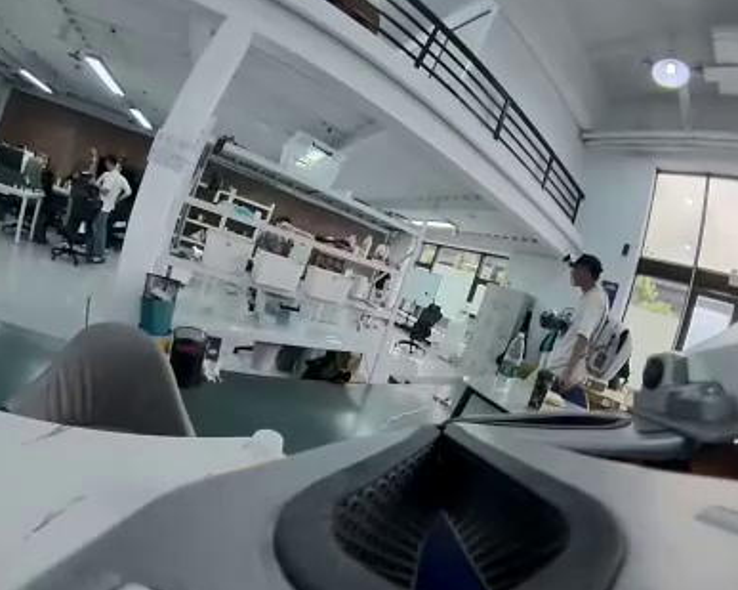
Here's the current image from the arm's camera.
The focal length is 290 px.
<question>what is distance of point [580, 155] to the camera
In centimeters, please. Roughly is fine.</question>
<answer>About 403 centimeters from the camera.</answer>
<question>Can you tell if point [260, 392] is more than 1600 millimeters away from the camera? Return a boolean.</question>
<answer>True</answer>
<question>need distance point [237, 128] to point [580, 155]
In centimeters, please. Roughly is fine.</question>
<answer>Estimated: 593 centimeters.</answer>
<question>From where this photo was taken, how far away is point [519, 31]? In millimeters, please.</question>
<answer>I'd say 2645 millimeters.</answer>
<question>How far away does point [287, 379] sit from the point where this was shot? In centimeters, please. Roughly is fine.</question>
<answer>It's 247 centimeters away.</answer>
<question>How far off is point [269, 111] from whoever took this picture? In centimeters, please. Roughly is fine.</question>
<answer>Looks like 337 centimeters.</answer>
